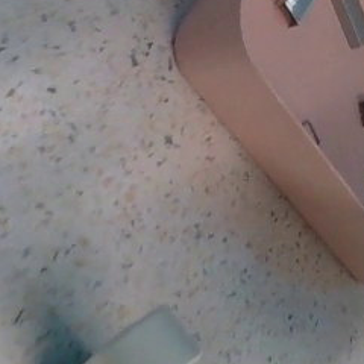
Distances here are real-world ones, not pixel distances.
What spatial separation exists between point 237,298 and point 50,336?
8.3 cm

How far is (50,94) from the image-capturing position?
0.635 feet

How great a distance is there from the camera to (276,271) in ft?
0.84

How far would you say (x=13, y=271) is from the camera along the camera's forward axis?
183mm

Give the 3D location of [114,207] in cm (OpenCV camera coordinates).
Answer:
(-2.3, 0.9, 20.6)

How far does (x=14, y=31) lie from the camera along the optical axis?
186 millimetres

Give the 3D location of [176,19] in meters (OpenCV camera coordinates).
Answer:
(-0.002, -0.061, 0.226)

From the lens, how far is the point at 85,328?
0.649 feet

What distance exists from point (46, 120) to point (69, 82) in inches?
0.61

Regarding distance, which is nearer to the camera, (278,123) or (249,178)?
(278,123)

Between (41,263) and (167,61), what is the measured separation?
0.09m

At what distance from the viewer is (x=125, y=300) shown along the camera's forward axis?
0.21m

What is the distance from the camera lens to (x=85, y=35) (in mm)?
202

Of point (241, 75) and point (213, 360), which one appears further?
point (213, 360)

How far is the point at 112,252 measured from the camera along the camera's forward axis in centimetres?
20.5

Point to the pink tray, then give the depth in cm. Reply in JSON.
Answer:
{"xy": [231, 83], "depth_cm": 20.6}

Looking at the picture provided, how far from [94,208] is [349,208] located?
9.7 centimetres

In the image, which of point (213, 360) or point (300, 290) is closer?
point (213, 360)
